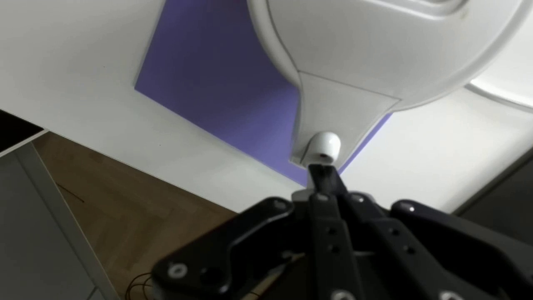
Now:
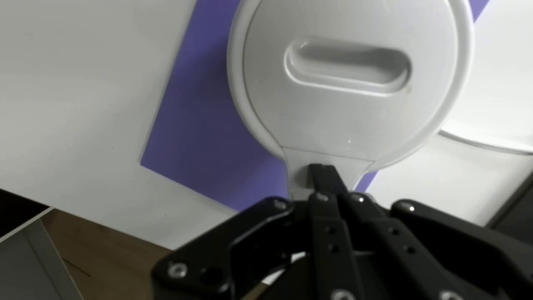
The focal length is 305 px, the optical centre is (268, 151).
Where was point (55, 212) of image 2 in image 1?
[49, 136]
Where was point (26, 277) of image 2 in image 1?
[21, 196]
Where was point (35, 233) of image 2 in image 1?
[28, 156]
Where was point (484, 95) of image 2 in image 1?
[518, 45]
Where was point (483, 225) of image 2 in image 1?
[483, 184]
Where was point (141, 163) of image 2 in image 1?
[136, 87]
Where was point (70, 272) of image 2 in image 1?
[64, 195]
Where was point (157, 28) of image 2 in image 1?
out of view
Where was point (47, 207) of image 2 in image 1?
[41, 130]
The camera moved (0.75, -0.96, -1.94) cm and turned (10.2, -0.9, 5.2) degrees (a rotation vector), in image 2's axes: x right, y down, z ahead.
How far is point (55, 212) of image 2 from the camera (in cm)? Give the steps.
Same point in image 1: (49, 136)
Lens distortion: small
Without the rotation = (49, 136) rotated by (-10.2, 0.9, -5.2) degrees = (55, 210)
Parallax in y = 210 − 212 = -2 px, too small to triangulate
Estimated depth ≈ 126.4 cm
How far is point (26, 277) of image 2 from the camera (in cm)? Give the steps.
Same point in image 1: (21, 196)
Lens distortion: small
Without the rotation = (21, 196) rotated by (-10.2, 0.9, -5.2) degrees = (24, 276)
Parallax in x = 24 − 26 = -2 px, too small to triangulate
Estimated depth ≈ 121.8 cm
